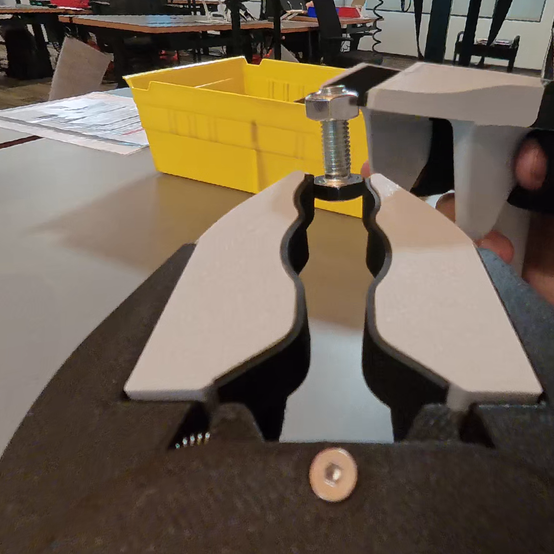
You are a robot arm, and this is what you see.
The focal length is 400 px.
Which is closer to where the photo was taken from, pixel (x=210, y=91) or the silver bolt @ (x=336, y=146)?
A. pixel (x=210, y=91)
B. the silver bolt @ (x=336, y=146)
B
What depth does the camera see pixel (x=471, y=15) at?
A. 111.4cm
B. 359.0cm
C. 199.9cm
C
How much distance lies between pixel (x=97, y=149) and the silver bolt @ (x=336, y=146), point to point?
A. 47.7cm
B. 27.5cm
A
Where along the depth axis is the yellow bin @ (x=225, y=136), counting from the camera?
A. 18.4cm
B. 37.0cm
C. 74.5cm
B
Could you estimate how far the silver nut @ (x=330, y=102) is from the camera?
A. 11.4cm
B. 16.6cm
A
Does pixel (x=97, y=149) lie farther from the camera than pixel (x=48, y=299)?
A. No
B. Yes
B
